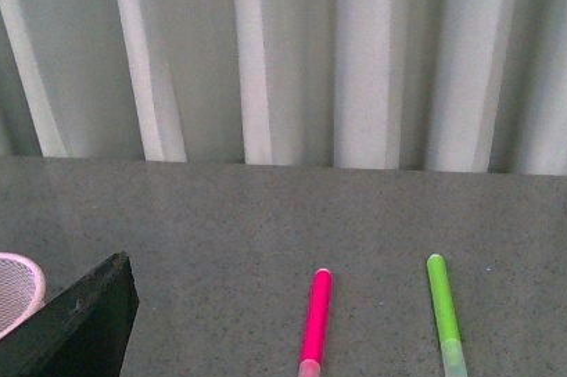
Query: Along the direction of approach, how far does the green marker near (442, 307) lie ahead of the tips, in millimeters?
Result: 244 mm from the fingertips.
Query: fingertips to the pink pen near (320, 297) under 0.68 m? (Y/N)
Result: Y
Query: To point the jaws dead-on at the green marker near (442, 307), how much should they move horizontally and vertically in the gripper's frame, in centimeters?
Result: Go 10.0 cm to the right and 26.2 cm down.
